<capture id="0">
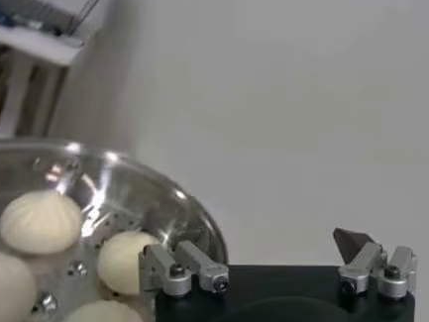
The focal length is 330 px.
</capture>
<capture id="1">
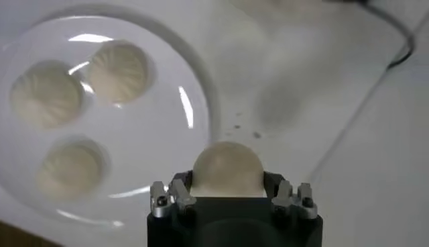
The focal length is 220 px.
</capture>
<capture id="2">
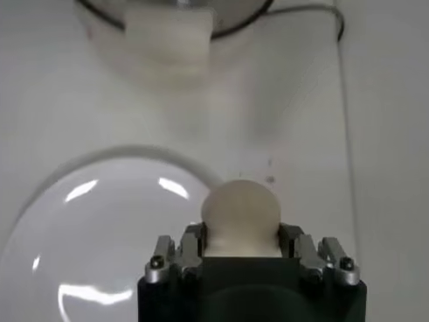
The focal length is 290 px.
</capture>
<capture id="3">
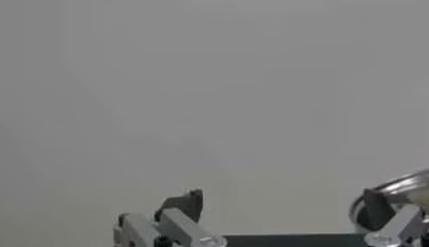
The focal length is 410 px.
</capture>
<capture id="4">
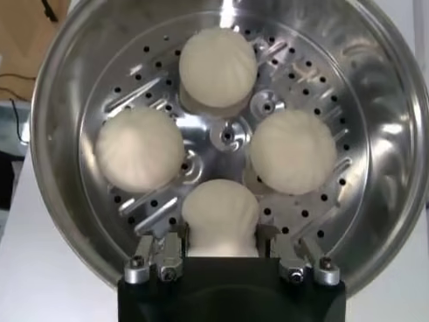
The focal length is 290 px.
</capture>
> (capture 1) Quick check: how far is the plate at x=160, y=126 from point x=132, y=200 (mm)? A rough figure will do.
136 mm.
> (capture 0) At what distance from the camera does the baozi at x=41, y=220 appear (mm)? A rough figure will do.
371 mm.
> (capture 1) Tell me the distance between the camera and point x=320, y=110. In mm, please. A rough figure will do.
420 mm.
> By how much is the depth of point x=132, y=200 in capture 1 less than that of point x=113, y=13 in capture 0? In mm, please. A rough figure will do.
750 mm.
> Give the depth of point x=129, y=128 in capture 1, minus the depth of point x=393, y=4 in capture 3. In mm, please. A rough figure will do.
-298 mm.
